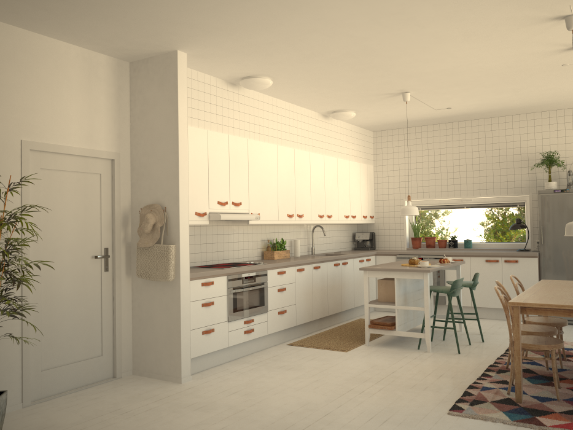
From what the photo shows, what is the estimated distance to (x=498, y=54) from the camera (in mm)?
5080

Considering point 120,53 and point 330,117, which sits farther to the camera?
point 330,117

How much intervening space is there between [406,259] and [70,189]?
17.0ft

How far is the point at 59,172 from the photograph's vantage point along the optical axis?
4460 millimetres

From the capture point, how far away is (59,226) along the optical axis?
14.6 ft

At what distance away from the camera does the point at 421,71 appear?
5591 millimetres

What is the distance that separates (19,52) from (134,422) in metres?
2.89

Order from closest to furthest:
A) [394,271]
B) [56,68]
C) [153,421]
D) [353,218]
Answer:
[153,421] → [56,68] → [394,271] → [353,218]

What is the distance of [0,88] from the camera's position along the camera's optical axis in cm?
401

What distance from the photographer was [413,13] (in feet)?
13.3

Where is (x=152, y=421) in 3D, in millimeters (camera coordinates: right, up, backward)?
(-934, -1430, -3780)

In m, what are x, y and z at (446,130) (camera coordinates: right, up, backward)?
(2.48, 1.31, -8.45)

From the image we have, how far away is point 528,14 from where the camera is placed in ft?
13.5

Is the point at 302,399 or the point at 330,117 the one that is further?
the point at 330,117

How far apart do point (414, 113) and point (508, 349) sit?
348 centimetres

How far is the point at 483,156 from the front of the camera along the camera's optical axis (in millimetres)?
8161

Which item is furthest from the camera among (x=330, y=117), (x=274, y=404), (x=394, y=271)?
(x=330, y=117)

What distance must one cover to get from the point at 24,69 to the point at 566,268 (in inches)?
260

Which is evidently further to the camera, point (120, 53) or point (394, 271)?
point (394, 271)

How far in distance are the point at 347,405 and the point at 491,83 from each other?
400cm

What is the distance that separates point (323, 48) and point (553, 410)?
11.0ft

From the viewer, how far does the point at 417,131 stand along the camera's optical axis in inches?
342

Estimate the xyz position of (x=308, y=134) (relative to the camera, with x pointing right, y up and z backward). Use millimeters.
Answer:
(295, 1070, -7264)
